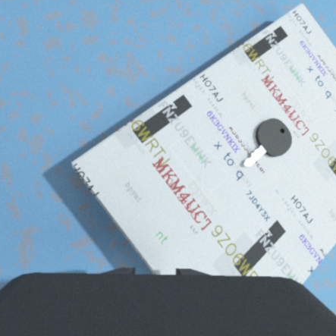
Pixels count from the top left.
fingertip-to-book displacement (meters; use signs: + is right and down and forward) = +0.034, -0.072, +0.035
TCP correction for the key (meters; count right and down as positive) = +0.081, -0.075
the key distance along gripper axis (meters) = 0.045
